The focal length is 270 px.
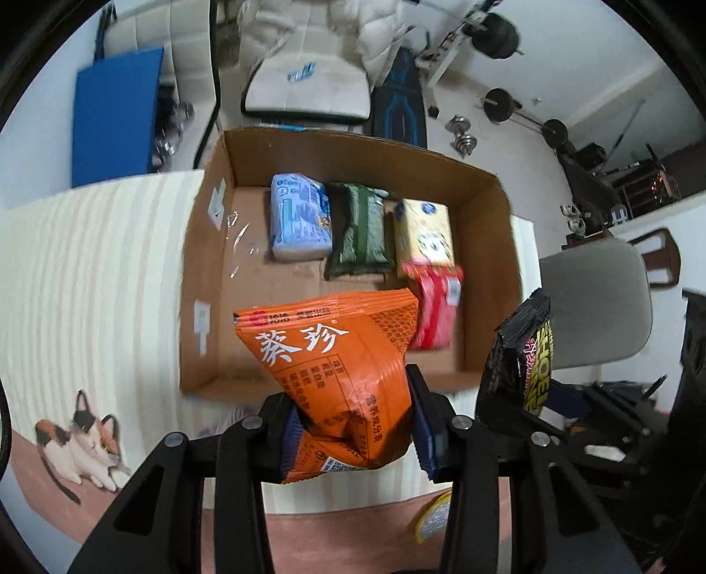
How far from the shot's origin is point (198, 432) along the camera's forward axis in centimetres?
25.6

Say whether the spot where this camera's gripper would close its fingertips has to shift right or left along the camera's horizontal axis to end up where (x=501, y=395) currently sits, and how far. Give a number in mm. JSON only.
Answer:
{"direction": "right", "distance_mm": 74}

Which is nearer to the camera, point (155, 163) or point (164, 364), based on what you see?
point (164, 364)

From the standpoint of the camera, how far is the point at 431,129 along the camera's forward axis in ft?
4.215

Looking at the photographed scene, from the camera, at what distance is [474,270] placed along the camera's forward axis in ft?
1.093

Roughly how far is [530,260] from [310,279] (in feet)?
1.291

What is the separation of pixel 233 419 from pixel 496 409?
0.273 metres

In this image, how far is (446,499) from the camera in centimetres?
31.1

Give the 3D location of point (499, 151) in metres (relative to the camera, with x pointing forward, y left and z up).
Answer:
(1.429, -0.968, 0.974)

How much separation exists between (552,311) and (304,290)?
839mm

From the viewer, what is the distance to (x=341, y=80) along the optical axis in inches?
28.12

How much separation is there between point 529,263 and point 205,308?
19.84 inches

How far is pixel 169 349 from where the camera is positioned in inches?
10.30

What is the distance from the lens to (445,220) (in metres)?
0.311

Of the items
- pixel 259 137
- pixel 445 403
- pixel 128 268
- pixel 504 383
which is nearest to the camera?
pixel 445 403

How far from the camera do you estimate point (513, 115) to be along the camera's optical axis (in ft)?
5.109

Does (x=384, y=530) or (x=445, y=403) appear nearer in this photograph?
(x=445, y=403)

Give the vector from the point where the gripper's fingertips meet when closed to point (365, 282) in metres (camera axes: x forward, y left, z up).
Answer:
(0.199, -0.014, 0.054)

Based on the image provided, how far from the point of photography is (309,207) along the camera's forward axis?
11.04 inches

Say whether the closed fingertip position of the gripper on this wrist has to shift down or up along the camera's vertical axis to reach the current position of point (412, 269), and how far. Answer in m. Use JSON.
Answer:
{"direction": "up", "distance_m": 0.066}

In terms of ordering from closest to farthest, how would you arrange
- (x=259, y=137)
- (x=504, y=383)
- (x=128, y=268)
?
1. (x=504, y=383)
2. (x=259, y=137)
3. (x=128, y=268)

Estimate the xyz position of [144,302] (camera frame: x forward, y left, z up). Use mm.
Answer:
(260, 254, -5)

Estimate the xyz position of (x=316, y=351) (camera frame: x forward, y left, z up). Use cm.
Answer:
(8.9, 1.2, -1.8)

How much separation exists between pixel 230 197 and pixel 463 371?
37.2cm

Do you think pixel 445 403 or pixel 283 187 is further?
pixel 283 187

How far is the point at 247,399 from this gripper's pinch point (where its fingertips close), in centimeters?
12.1

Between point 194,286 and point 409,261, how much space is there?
22.1 centimetres
